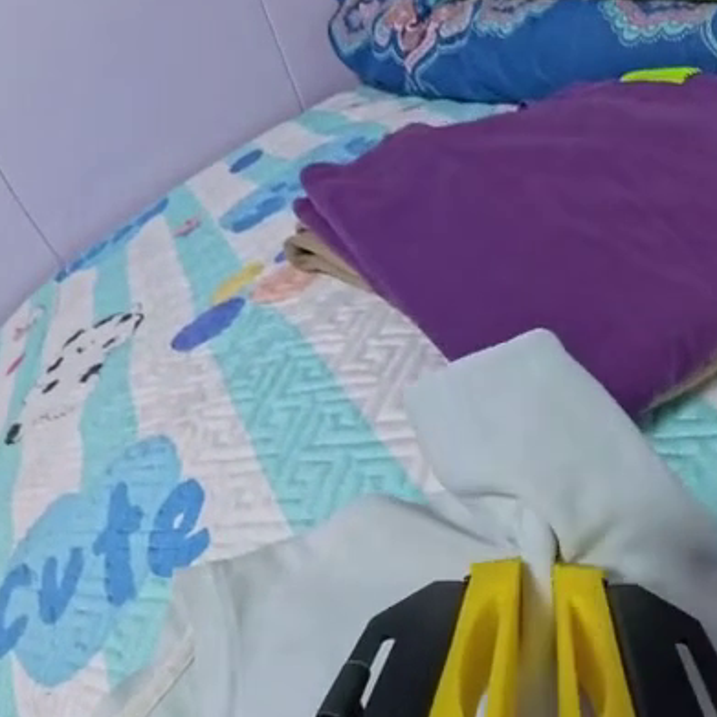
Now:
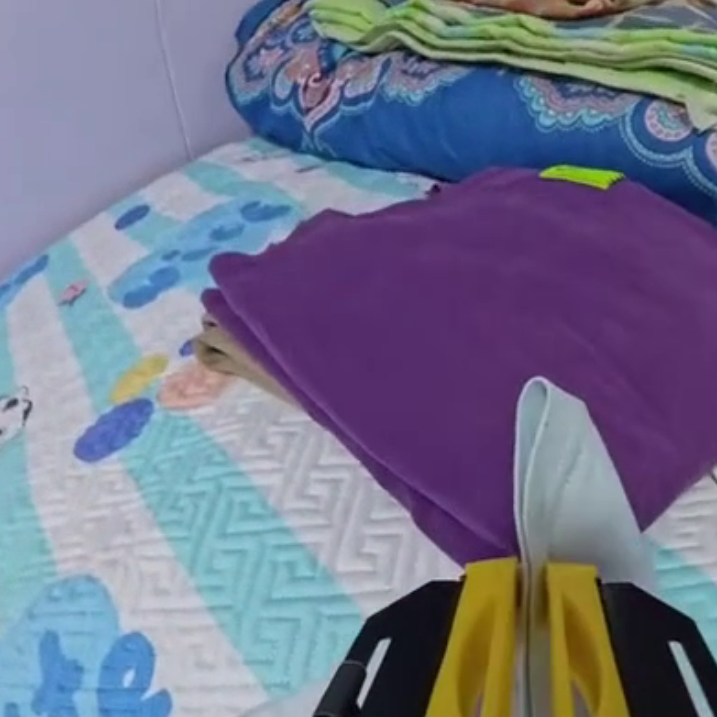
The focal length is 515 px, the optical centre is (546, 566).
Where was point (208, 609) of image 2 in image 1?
[256, 457]
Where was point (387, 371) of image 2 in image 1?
[443, 240]
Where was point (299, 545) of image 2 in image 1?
[347, 400]
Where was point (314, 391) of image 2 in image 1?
[378, 266]
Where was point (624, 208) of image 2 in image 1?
[702, 100]
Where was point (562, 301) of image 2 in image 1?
[619, 169]
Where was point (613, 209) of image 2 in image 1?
[691, 103]
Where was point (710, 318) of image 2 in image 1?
out of view
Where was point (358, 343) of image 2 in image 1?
[421, 221]
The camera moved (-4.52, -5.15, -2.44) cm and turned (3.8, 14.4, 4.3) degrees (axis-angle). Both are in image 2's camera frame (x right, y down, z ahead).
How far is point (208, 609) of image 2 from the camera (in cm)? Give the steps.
In image 1: (256, 457)
Lens distortion: too large to triangulate
Estimated depth ≈ 23.2 cm
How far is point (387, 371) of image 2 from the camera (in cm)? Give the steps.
In image 1: (443, 240)
Lens distortion: too large to triangulate
Estimated depth ≈ 26.3 cm
